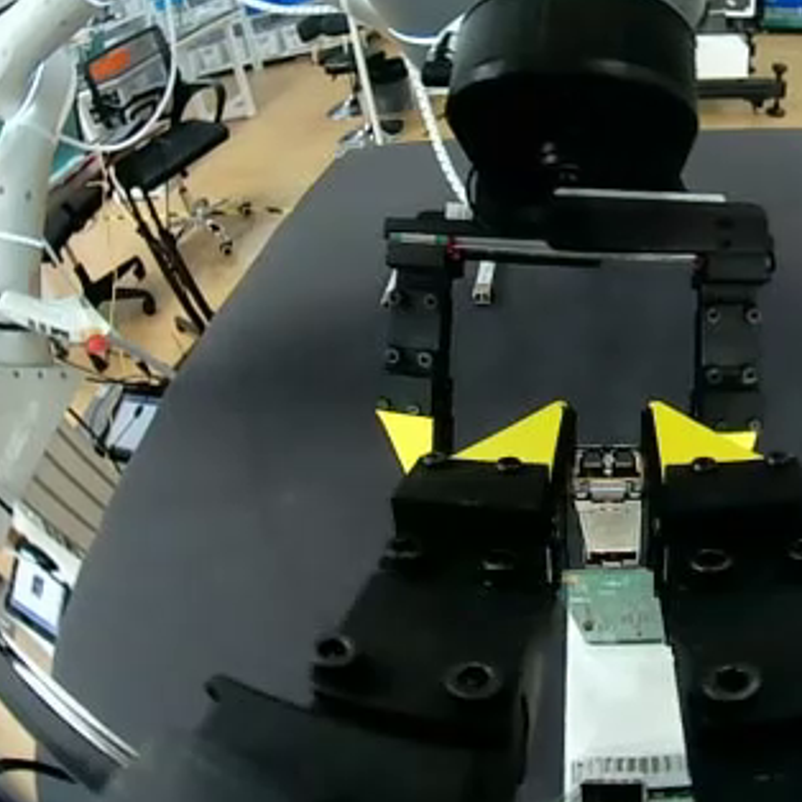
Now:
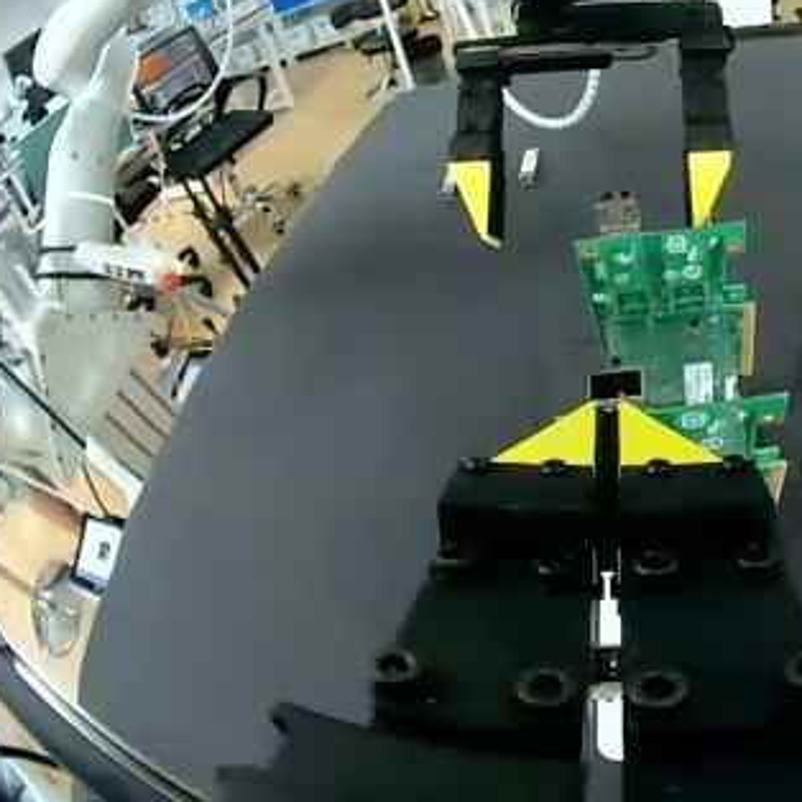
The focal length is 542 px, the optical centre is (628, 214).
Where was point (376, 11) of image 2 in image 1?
[344, 29]
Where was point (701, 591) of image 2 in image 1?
on the gripper
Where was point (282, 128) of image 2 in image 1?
[238, 141]
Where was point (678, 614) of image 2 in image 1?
on the gripper
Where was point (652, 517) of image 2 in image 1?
on the gripper
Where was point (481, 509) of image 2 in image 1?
on the gripper
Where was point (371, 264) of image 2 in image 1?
[303, 380]
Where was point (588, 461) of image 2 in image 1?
on the gripper
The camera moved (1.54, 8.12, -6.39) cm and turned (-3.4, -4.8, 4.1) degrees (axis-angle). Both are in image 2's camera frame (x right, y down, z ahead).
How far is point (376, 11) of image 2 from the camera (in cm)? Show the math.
Match in image 1: (344, 29)
Lens distortion: too large to triangulate
Depth ≈ 234.1 cm
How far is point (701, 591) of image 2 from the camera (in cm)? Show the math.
Match in image 1: it moves with the camera, so can't triangulate
Depth ≈ 6.1 cm
